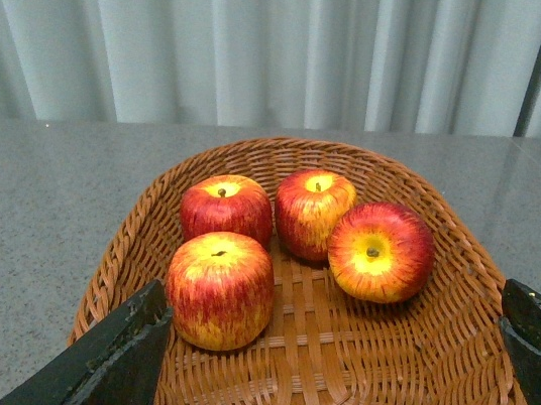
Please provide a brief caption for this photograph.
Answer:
Fruit in a woven basket
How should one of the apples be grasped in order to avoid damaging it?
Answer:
Gently, around its sides
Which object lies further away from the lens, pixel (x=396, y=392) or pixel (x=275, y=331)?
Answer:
Pixel (x=275, y=331).
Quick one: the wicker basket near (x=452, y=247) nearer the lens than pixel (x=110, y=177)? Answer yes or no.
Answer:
Yes.
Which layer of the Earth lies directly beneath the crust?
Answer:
The mantle
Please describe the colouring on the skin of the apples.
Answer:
The skin is red with yellow streaks and yellow patches around the stem area.
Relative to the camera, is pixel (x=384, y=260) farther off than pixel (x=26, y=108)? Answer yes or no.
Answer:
No.
